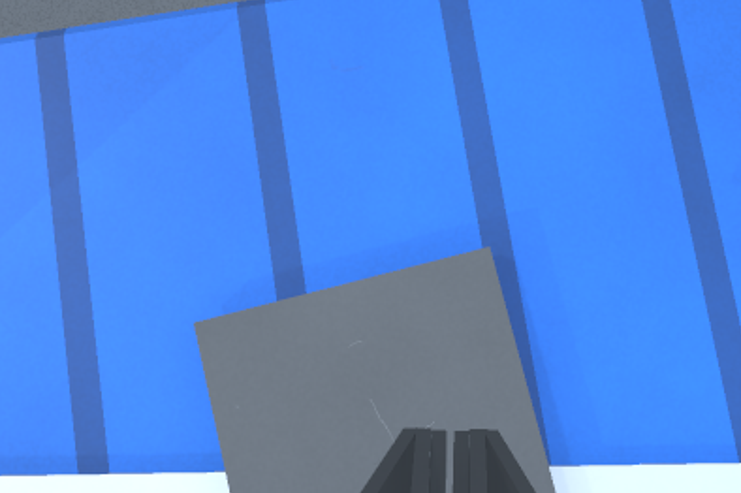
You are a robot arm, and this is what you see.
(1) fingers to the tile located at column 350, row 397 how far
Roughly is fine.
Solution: 0.03 m
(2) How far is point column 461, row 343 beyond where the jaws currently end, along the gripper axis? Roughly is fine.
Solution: 0.03 m
